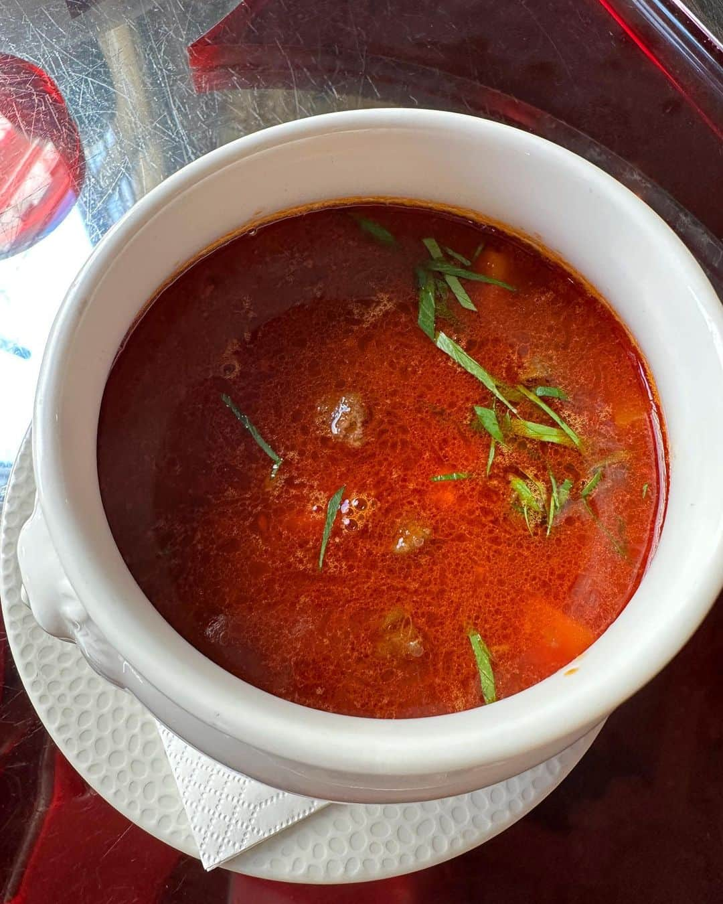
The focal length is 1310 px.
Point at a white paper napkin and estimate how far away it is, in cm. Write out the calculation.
Position in the image: (229, 803)
Edge pixels: (158, 730), (279, 831)
Size in pixels = sqrt((279 - 158)^2 + (831 - 730)^2) = 158 px
Real size ≈ 3.4 cm
Distance from the camera = focal length * real size / size in pixels = 1310 * 3.4 / 158 = 28.2 cm
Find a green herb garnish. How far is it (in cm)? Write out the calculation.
Position in the image: (465, 274)
Edge pixels: (425, 262), (516, 289)
Size in pixels = sqrt((516 - 425)^2 + (289 - 262)^2) = 95 px
Real size ≈ 2.1 cm
Distance from the camera = focal length * real size / size in pixels = 1310 * 2.1 / 95 = 29.0 cm
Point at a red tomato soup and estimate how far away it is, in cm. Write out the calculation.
Position in the image: (382, 462)
Edge pixels: (102, 417), (663, 507)
Size in pixels = sqrt((663 - 102)^2 + (507 - 417)^2) = 568 px
Real size ≈ 11.9 cm
Distance from the camera = focal length * real size / size in pixels = 1310 * 11.9 / 568 = 27.4 cm
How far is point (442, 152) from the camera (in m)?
0.271
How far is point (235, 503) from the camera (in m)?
0.271
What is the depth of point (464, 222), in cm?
29.0
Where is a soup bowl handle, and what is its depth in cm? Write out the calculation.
Position in the image: (61, 599)
Edge pixels: (21, 531), (118, 686)
Size in pixels = sqrt((118 - 21)^2 + (686 - 531)^2) = 183 px
Real size ≈ 3.5 cm
Distance from the camera = focal length * real size / size in pixels = 1310 * 3.5 / 183 = 25.1 cm
